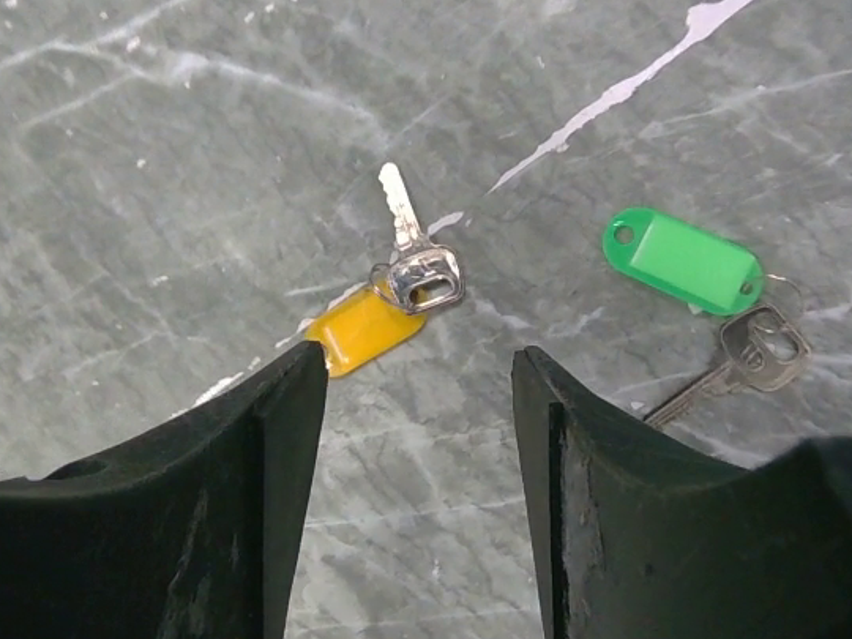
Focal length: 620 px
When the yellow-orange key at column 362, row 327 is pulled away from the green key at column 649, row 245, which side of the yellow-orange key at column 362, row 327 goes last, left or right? right
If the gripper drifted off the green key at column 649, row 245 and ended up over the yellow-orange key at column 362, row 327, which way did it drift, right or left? left
